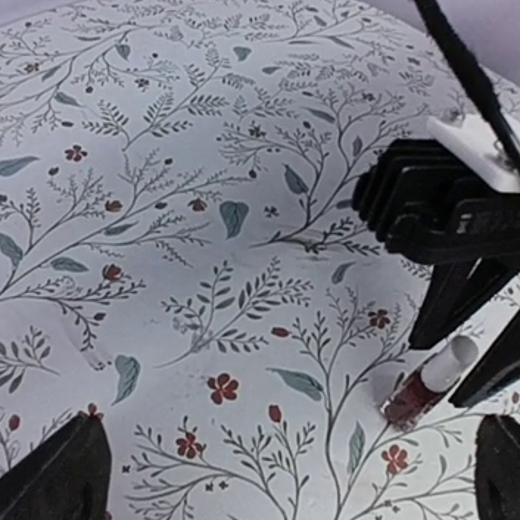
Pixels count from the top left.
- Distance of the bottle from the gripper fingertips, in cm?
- I'd put it at 14.5 centimeters.
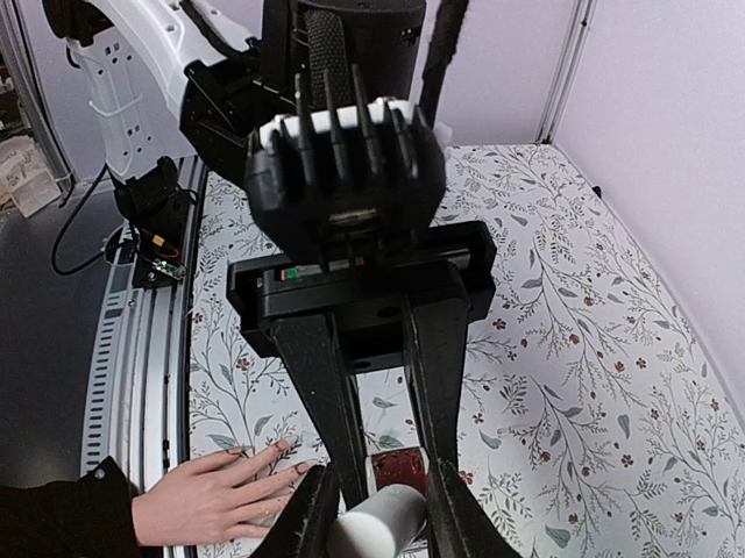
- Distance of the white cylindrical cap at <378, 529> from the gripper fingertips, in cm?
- I'd put it at 2.5 centimeters.
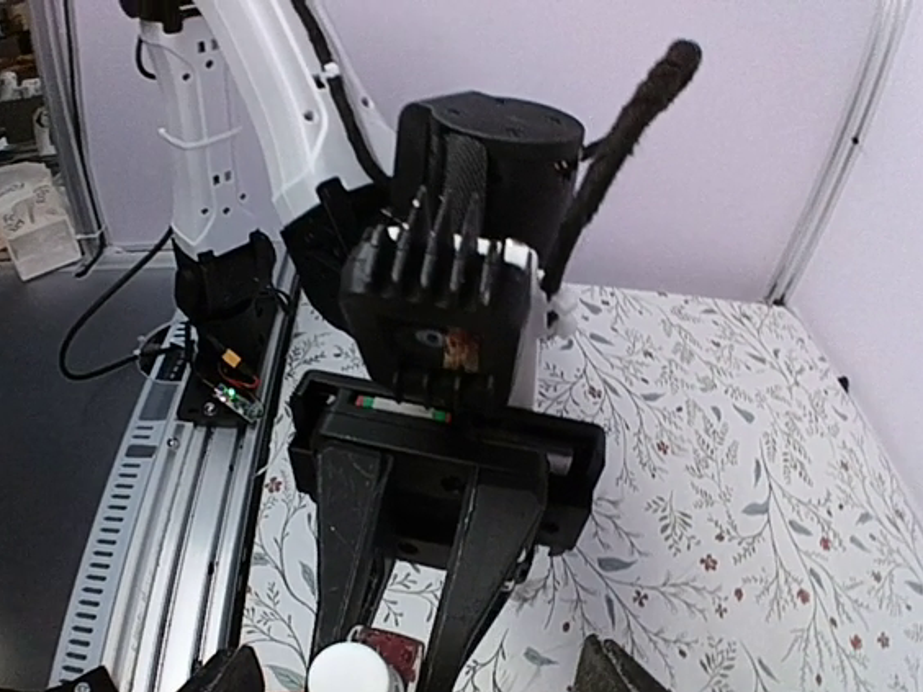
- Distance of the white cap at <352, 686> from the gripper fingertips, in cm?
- I'd put it at 1.2 centimeters.
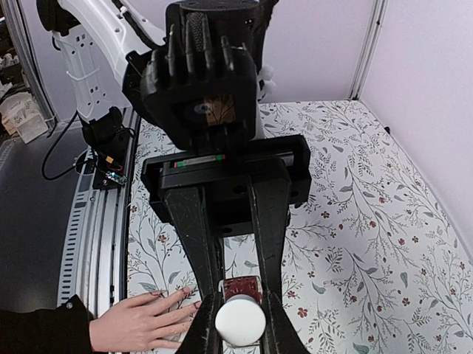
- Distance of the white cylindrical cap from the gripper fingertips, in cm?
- I'd put it at 2.6 centimeters.
